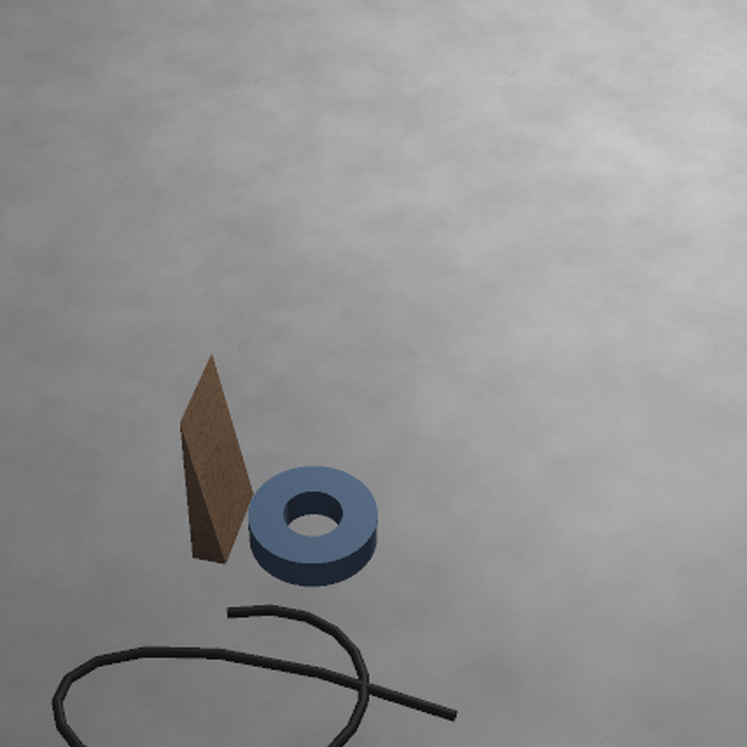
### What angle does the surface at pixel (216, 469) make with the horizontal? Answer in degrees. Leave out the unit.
80

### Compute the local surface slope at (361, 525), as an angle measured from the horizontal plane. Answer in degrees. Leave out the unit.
0

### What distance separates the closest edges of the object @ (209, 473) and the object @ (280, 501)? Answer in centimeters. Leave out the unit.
0.6

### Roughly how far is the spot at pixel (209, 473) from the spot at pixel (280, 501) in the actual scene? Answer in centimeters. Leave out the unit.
5.3

